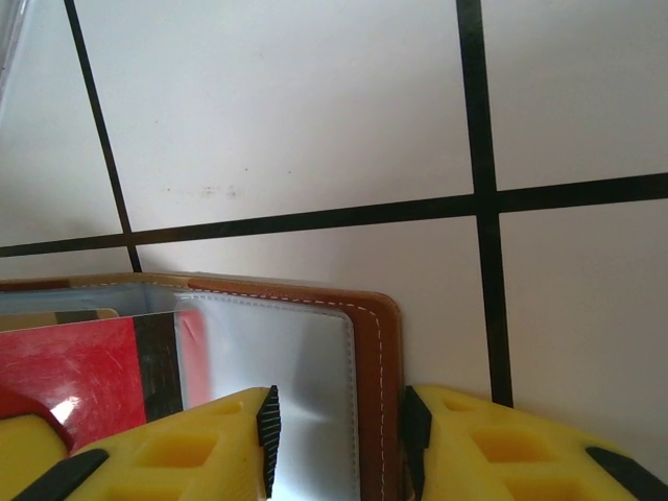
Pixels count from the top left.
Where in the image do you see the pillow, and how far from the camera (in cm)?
I don't see a pillow.
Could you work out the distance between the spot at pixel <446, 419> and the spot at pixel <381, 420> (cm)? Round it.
Close to 2 cm.
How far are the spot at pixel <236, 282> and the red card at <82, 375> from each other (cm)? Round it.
About 4 cm, straight-line.
